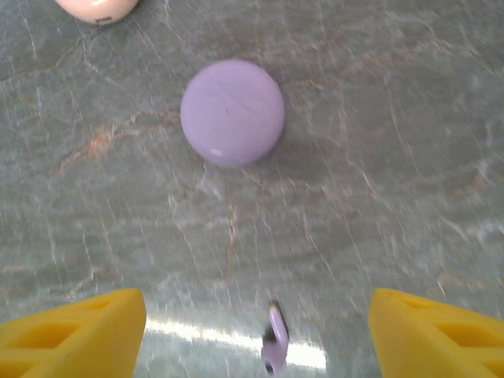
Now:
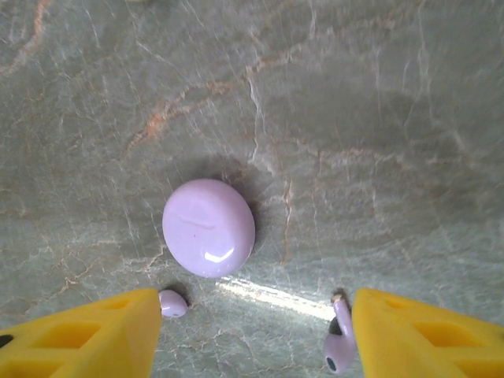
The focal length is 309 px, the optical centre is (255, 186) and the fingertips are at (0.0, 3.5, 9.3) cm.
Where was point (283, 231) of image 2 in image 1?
[226, 251]
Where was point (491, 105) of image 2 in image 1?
[385, 153]
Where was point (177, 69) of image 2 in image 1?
[129, 94]
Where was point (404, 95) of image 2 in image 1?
[328, 141]
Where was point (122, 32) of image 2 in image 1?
[68, 49]
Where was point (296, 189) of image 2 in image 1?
[240, 212]
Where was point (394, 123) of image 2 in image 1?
[321, 161]
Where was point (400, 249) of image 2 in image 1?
[323, 262]
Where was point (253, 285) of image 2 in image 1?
[193, 303]
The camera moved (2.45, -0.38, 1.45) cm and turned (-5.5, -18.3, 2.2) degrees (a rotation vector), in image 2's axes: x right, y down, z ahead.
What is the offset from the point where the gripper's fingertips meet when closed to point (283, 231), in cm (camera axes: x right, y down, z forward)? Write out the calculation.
Match in image 1: (226, 251)
Lens distortion: small
With the camera's turn undone = (226, 251) rotated by (5.5, 18.3, -2.2) degrees = (328, 221)
Parallax in x = 328 − 283 = 45 px
Pixels from centre = 328 − 255 = 73 px
Depth = (focal length × move right − pixels from centre × move ahead) ÷ parallax = (309 × 2.45 − 73 × 1.45) ÷ 45 = (757.05 − 105.85) ÷ 45 = 651.2 ÷ 45 = 14.5 cm
Right of the camera = (x − centre x) × depth ÷ focal length = (283 − 255) × 14.5 ÷ 309 = 1.3 cm
Down from the camera = (y − centre y) × depth ÷ focal length = (231 − 186) × 14.5 ÷ 309 = 2.1 cm
Offset = (right, down, depth) − fingertips = (1.3, 2.1, 14.5) − (0.0, 3.5, 9.3) = (1.3, -1.4, 5.2) cm
Between the fingers? no
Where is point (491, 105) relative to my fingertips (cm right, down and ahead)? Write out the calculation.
Match in image 1: (385, 153)
Lens distortion: small
With the camera's turn undone = (385, 153) rotated by (5.5, 18.3, -2.2) degrees = (526, 103)
Parallax in x = 526 − 491 = 35 px
Pixels from centre = 526 − 255 = 271 px
Depth = (focal length × move right − pixels from centre × move ahead) ÷ parallax = (309 × 2.45 − 271 × 1.45) ÷ 35 = (757.05 − 392.95) ÷ 35 = 364.1 ÷ 35 = 10.4 cm
Right of the camera = (x − centre x) × depth ÷ focal length = (491 − 255) × 10.4 ÷ 309 = 7.9 cm
Down from the camera = (y − centre y) × depth ÷ focal length = (105 − 186) × 10.4 ÷ 309 = -2.7 cm
Offset = (right, down, depth) − fingertips = (7.9, -2.7, 10.4) − (0.0, 3.5, 9.3) = (7.9, -6.2, 1.1) cm
Between the fingers? no
